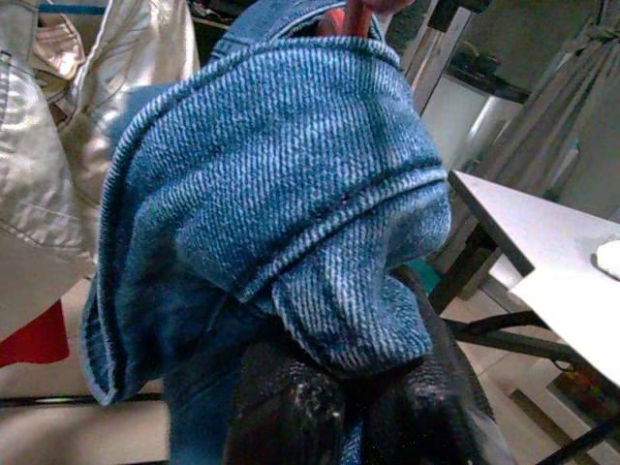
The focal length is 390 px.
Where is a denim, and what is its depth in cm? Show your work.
Pixel: (269, 188)
Edges: (172, 88), (317, 362)
Apparent span = √((317 − 172)² + (362 − 88)²) = 310 px
Real span ≈ 5.0 cm
Depth = focal length × real span ÷ apparent span = 390 × 5.0 ÷ 310 = 6.3 cm
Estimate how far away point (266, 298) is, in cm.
6.3
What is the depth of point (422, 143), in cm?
6.7
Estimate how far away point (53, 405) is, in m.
0.824
